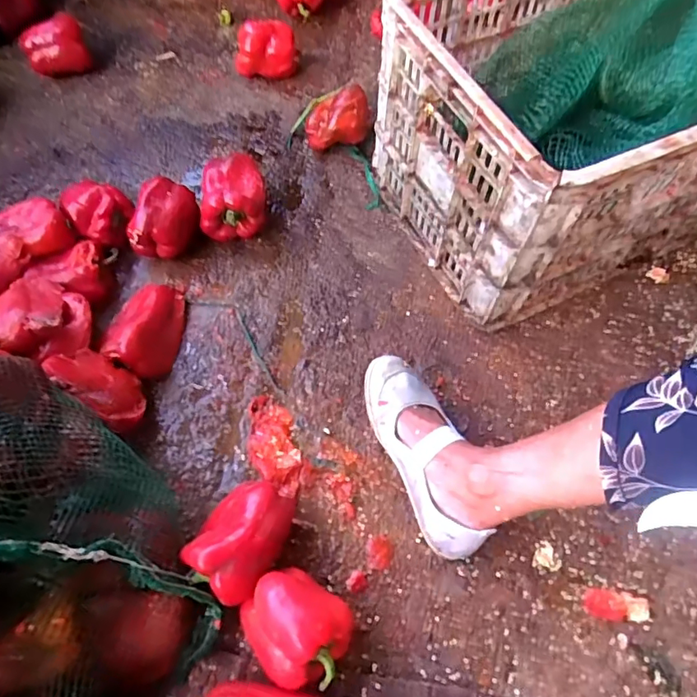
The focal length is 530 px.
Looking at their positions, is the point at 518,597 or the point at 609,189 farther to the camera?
the point at 518,597

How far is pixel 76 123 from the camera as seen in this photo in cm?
87.6

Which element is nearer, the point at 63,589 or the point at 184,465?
the point at 63,589

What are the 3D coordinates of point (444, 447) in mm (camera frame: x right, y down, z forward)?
(102, 105, 564)

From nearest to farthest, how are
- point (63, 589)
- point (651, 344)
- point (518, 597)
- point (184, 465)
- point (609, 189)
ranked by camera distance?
point (63, 589), point (609, 189), point (518, 597), point (184, 465), point (651, 344)

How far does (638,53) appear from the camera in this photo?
681mm

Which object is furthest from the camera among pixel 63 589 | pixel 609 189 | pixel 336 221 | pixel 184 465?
pixel 336 221

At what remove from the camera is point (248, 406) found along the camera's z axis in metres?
0.666

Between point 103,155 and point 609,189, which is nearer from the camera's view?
point 609,189

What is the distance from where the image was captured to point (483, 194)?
58.7 cm

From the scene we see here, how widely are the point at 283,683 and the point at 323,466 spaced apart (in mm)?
223

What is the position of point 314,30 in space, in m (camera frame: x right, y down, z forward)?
(-0.062, -0.580, 0.970)

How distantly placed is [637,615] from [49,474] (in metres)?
0.602

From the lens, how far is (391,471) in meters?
0.630

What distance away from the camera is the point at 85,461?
1.626 ft

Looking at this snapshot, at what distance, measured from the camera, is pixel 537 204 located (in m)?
0.509

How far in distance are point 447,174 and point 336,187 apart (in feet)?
0.817

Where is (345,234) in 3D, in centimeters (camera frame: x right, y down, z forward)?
(-0.5, -17.2, 80.0)

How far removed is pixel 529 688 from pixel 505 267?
43.8 centimetres

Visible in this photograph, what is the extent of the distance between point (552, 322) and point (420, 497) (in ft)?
1.069

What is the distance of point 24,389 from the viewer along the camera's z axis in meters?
0.496

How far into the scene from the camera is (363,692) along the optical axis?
51.3cm

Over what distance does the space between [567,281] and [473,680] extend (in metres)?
0.489
